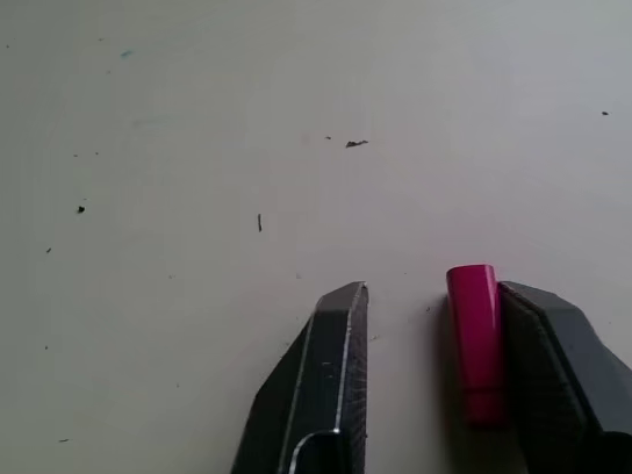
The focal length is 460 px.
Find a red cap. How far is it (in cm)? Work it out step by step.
Position in the image: (474, 340)
Endpoints: (470, 265), (490, 426)
Apparent size = √((490 - 470)² + (426 - 265)²) = 162 px
Real size ≈ 3.1 cm
Distance from the camera = focal length · real size / apparent size = 460 · 3.1 / 162 = 8.8 cm
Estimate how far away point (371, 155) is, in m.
0.129
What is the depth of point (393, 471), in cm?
8.9
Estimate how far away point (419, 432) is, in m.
0.092
